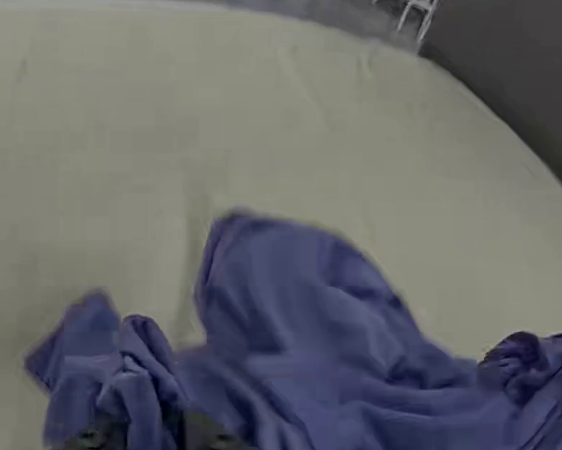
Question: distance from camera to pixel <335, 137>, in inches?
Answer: Maybe 21.6 in.

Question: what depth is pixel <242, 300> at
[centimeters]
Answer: 26.4 cm or so.

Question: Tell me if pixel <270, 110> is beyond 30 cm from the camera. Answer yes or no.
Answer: yes

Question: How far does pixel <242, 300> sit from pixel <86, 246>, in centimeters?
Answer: The distance is about 12.6 cm.

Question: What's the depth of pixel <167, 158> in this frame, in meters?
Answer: Around 0.388 m.

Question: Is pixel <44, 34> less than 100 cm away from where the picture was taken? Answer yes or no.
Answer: yes

